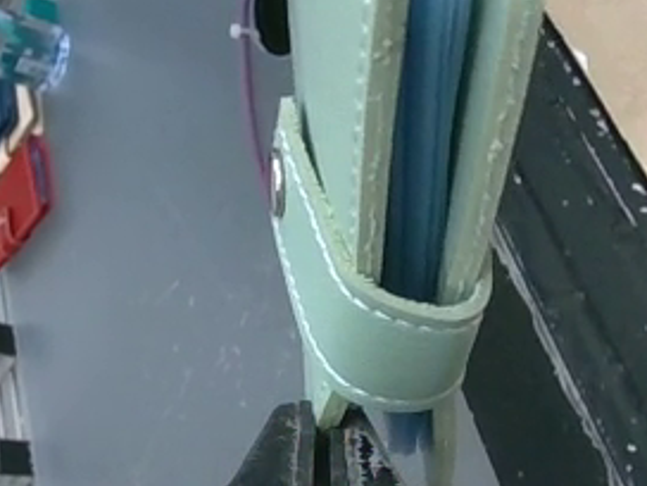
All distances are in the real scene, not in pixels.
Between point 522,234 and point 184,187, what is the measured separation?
273 millimetres

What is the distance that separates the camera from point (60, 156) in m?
0.753

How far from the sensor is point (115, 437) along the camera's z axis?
61.1cm

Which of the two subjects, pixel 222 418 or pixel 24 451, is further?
pixel 24 451

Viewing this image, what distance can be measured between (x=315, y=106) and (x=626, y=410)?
266mm

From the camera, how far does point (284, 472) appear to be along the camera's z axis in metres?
0.107

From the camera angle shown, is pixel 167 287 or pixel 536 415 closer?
pixel 536 415

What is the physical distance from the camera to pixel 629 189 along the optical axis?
358mm

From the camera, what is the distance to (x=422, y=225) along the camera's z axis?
4.29 inches

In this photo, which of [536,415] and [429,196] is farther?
[536,415]

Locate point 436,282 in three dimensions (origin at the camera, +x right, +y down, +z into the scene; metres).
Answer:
(0.014, 0.005, 0.114)

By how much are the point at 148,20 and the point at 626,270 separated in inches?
17.23

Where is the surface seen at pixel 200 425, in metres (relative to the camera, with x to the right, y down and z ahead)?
(-0.071, 0.106, 0.539)

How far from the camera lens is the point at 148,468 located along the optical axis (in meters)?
0.576

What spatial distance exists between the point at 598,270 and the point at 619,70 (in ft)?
0.265

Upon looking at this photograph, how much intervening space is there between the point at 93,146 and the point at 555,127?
0.418 meters

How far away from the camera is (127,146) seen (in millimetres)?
668

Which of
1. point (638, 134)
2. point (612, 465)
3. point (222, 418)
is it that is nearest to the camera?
point (612, 465)

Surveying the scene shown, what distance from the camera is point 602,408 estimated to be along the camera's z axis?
0.345m

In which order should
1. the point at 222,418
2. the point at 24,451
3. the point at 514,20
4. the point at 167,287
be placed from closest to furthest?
the point at 514,20, the point at 222,418, the point at 167,287, the point at 24,451

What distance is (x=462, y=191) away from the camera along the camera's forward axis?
105 millimetres

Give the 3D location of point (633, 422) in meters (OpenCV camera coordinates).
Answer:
(0.113, 0.066, 0.335)

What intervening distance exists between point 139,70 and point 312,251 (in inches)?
23.08
